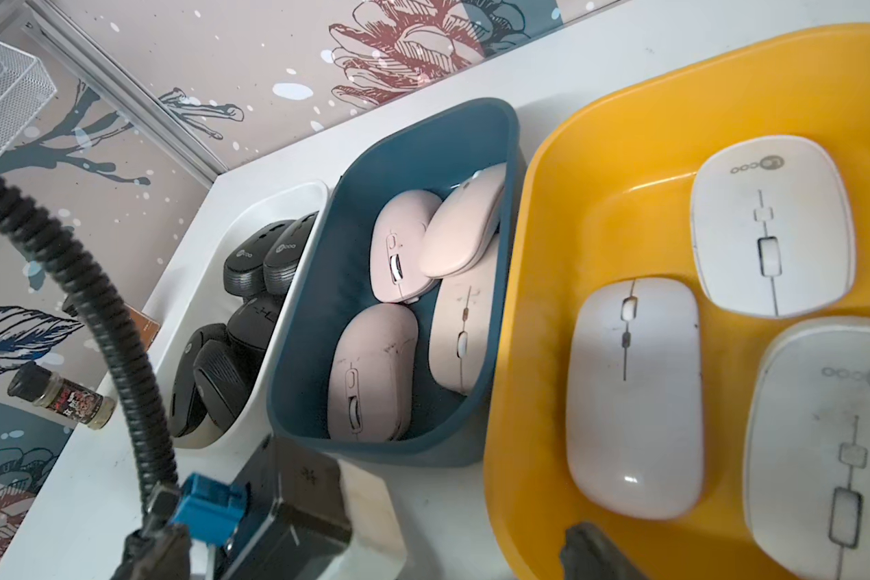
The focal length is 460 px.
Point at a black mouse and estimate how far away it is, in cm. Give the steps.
Location: (288, 249)
Opposite edges: (269, 293), (296, 221)
Size in pixels = √((296 - 269)² + (293 - 221)²) = 77 px
Physical size ≈ 6.7 cm
Depth = focal length × physical size / size in pixels = 460 × 6.7 / 77 = 40.0 cm
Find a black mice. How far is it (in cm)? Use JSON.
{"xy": [187, 403], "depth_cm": 38.1}
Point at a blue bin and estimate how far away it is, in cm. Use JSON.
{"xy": [461, 141], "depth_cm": 35.7}
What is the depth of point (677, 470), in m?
0.191
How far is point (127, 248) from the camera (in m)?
0.761
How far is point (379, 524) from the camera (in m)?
0.131
